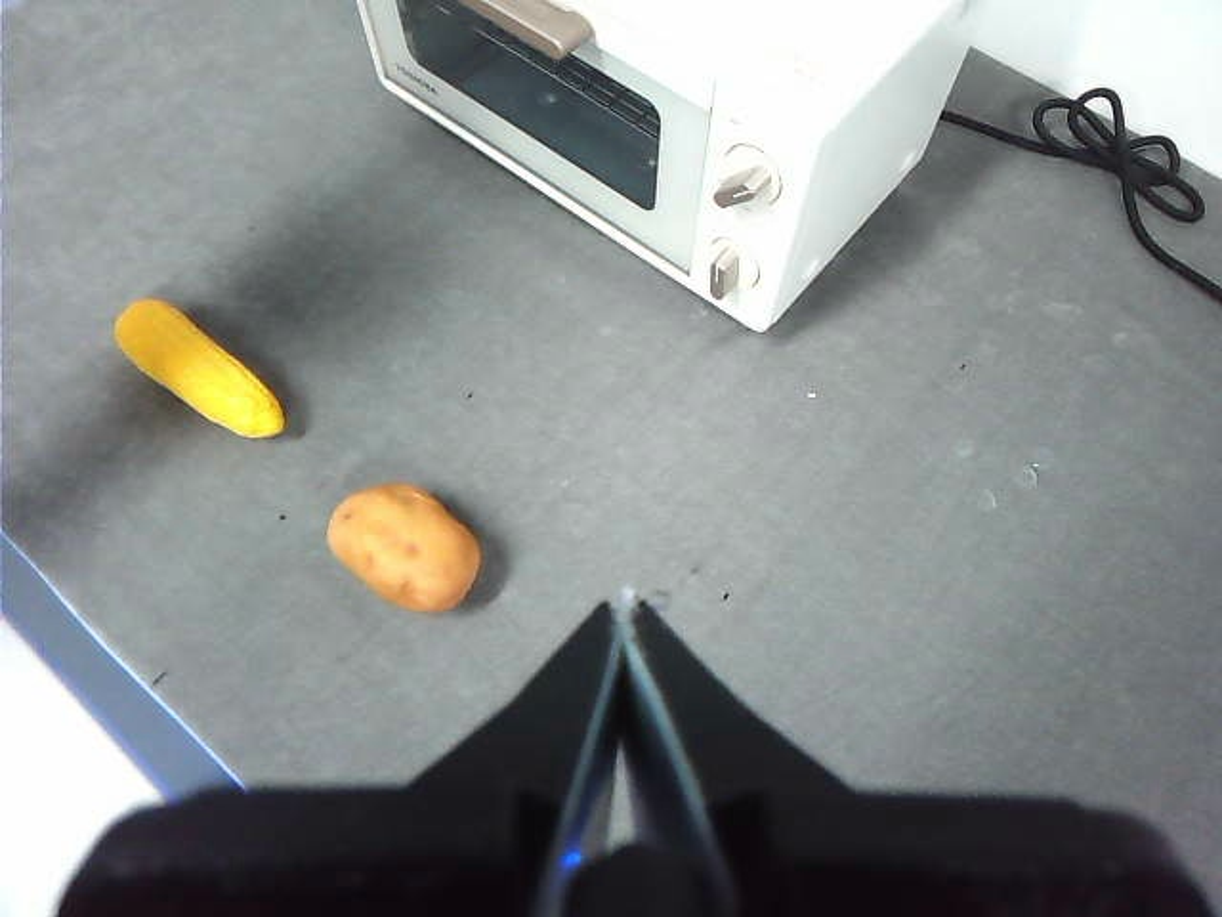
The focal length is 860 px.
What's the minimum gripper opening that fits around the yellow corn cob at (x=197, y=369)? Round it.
4 cm
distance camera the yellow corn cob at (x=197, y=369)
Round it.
54 cm
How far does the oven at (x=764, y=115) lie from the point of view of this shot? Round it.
44 cm
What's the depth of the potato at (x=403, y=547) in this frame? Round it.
48 cm
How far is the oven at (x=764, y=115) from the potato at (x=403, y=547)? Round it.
30 cm
